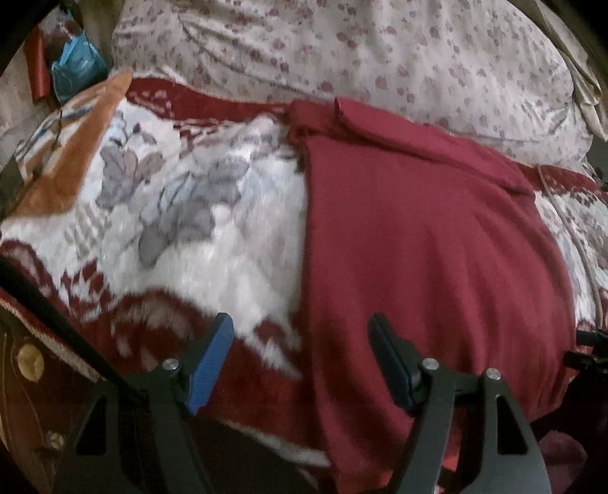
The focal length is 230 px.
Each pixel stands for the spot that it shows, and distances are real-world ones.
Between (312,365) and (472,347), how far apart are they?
119mm

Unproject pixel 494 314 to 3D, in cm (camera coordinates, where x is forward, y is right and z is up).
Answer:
(14.0, 16.2, -5.0)

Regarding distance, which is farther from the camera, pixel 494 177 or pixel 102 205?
pixel 494 177

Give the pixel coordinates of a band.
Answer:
(418, 141)

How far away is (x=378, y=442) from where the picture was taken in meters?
0.104

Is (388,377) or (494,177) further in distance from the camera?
(494,177)

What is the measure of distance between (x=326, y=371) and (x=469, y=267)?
0.147m

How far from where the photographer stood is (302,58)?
0.344 metres

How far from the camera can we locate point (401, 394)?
65mm

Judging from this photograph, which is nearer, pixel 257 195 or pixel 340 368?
pixel 340 368

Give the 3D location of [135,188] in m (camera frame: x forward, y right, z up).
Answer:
(0.240, -0.216, 0.087)

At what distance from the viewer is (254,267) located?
0.173m

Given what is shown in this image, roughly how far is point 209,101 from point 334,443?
1.787 ft

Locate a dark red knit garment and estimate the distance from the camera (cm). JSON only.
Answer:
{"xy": [426, 243], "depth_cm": 17.3}

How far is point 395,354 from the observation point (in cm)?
7.9

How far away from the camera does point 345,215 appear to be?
186mm

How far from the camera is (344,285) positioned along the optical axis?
0.153 meters

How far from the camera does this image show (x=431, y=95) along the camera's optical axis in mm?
346

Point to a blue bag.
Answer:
[76, 72]

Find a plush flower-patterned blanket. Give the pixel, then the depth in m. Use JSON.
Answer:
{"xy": [213, 228], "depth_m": 0.178}

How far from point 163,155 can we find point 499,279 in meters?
0.453
